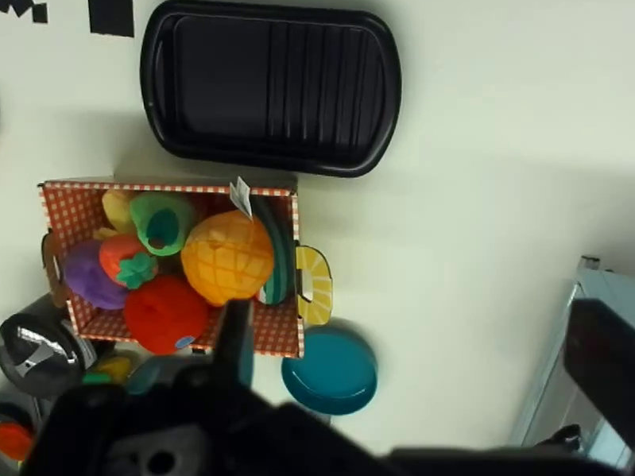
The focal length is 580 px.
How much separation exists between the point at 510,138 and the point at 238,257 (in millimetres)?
280

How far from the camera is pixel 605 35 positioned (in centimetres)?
51.3

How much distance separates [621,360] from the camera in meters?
0.135

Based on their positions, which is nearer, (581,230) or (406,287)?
(581,230)

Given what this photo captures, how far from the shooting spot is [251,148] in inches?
23.80

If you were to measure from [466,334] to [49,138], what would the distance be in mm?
524

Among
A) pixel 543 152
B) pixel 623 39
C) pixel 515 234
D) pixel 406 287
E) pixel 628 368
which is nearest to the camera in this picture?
pixel 628 368

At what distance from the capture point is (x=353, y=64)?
1.822 ft

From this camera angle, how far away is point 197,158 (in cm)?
60.7

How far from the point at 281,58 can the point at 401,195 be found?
0.183 m

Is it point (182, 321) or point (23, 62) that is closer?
point (182, 321)

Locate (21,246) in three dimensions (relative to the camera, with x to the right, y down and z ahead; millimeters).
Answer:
(-380, 11, 733)

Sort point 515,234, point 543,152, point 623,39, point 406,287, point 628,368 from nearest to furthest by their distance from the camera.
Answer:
point 628,368 → point 623,39 → point 543,152 → point 515,234 → point 406,287

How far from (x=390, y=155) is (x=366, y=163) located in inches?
1.46

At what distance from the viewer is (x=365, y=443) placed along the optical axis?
743 mm

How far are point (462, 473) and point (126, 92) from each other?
1.994 feet

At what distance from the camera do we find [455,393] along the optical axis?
68.6 centimetres

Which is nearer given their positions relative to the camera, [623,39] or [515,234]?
[623,39]

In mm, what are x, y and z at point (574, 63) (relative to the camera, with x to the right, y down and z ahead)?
(226, -154, 526)

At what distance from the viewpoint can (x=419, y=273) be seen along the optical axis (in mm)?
636

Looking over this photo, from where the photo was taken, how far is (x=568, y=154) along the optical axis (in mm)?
557

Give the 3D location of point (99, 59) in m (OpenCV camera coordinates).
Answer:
(-0.231, -0.190, 0.613)
